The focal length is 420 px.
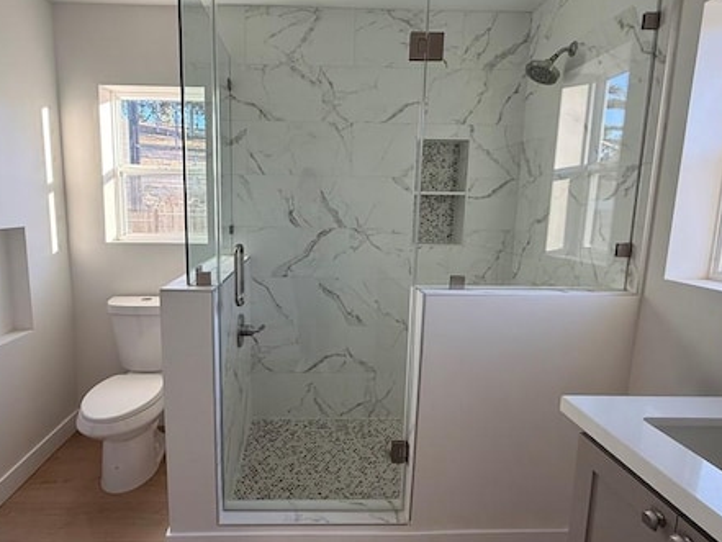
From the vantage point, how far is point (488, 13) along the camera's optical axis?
216 centimetres

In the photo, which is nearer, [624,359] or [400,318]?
[624,359]

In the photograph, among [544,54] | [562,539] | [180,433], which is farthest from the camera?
[544,54]

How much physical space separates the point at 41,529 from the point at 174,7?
2764 mm

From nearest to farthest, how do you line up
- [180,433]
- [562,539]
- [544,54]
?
[180,433]
[562,539]
[544,54]

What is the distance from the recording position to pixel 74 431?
2.51 meters

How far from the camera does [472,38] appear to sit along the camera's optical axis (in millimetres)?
2182

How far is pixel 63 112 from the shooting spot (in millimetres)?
2305

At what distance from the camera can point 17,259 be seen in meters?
2.05

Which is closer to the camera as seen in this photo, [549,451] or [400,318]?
[549,451]

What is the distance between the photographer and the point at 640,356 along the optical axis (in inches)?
72.2

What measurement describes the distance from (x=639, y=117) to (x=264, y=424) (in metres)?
2.47

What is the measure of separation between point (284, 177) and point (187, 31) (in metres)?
0.94

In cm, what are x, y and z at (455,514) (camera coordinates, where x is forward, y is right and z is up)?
(187, 39, -104)

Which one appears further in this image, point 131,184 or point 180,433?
point 131,184

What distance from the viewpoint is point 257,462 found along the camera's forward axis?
2.25 metres

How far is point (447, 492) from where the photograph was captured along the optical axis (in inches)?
72.9

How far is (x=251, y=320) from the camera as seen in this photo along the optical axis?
2.33m

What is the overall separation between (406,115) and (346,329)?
1.30m

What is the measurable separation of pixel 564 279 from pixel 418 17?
1439 millimetres

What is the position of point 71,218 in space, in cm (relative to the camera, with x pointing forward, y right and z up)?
(239, -177, 32)

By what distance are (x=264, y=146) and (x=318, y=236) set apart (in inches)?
24.0

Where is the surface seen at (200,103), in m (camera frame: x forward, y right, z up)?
(1.82, -0.73, 0.75)
